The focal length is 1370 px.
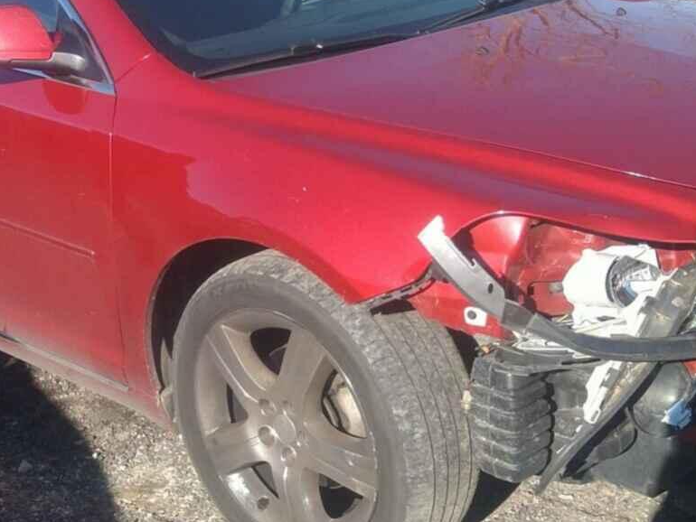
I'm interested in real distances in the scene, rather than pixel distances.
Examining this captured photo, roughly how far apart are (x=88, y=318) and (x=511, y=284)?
139 centimetres

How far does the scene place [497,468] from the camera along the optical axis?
9.57 ft

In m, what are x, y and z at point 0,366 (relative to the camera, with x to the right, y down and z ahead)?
(-1.22, 0.37, 4.77)

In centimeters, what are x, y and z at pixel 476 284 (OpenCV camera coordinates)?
(25, 5, 273)

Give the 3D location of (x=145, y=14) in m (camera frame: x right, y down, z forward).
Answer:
(-0.53, -0.64, 3.55)

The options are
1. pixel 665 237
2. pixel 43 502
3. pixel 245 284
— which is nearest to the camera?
pixel 665 237

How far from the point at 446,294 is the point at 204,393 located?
2.87ft

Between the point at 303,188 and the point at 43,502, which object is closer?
the point at 303,188

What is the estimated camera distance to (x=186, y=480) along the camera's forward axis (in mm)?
3962

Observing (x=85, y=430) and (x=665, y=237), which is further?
(x=85, y=430)

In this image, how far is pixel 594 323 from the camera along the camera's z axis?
2773mm

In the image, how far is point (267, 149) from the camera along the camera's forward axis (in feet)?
10.2

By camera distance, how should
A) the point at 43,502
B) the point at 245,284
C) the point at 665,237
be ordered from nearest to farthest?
the point at 665,237 → the point at 245,284 → the point at 43,502

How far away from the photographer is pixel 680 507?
2987 mm

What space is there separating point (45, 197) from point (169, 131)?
1.79 feet

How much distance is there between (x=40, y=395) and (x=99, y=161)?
133 cm

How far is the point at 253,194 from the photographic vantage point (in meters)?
3.12

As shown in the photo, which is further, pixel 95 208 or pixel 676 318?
pixel 95 208

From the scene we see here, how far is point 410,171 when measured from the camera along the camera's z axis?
9.55 feet

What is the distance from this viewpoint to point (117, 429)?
4.27 metres

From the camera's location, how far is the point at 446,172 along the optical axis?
2.87 m

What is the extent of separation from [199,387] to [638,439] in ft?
3.71

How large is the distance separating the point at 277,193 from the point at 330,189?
0.15 metres
